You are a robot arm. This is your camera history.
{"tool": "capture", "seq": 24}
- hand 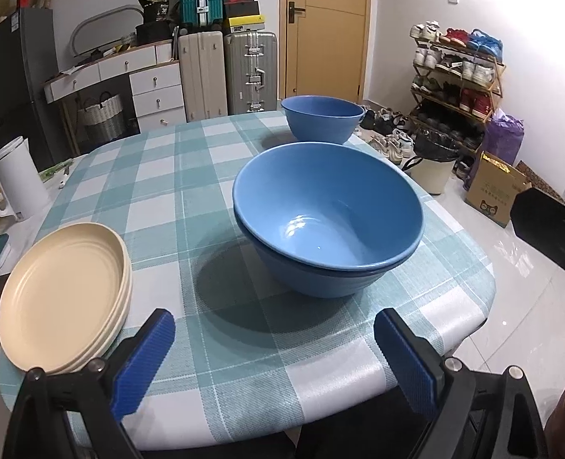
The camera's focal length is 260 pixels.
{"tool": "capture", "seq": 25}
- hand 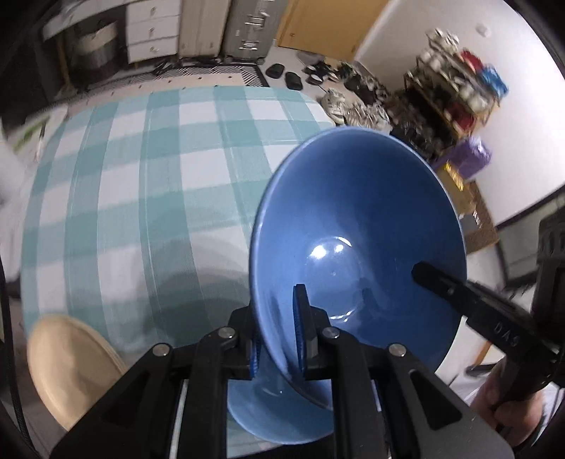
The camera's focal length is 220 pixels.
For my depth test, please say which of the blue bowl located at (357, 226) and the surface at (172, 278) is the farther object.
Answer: surface at (172, 278)
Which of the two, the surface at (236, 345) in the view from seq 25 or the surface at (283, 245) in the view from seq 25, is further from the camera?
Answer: surface at (283, 245) in the view from seq 25
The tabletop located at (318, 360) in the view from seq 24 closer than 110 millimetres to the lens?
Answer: no
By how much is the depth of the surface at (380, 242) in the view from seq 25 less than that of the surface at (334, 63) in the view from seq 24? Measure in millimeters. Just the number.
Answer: 1922
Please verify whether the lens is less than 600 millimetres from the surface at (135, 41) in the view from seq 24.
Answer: no
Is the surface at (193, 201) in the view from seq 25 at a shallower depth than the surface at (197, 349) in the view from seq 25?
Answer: no
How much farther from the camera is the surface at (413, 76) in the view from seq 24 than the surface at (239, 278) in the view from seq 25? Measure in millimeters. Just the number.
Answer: 1461
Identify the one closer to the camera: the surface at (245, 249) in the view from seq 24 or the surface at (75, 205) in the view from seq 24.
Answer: surface at (245, 249) in the view from seq 24
